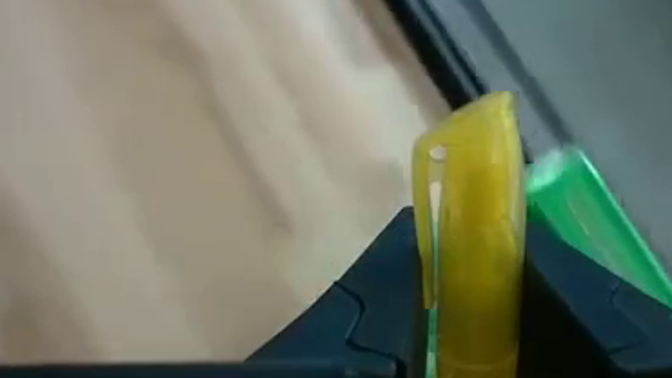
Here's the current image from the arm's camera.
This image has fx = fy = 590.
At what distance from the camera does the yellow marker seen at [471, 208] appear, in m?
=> 0.082 m.
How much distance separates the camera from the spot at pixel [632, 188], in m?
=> It's about 1.678 m away.
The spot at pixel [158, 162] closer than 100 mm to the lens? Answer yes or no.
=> no
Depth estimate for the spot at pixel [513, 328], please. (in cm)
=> Depth: 8.4 cm.
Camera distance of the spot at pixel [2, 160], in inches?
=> Depth: 9.8 in.
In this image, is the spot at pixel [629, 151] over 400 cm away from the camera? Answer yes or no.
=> no
